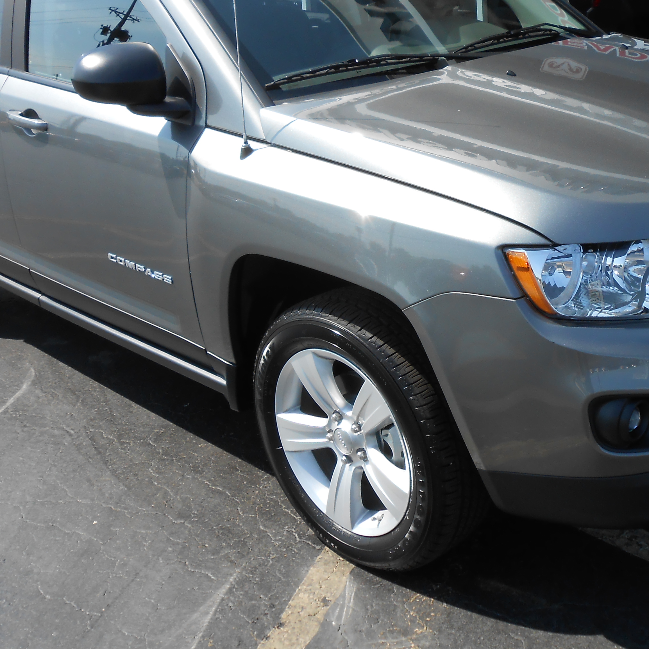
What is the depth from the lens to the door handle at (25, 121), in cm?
300.1
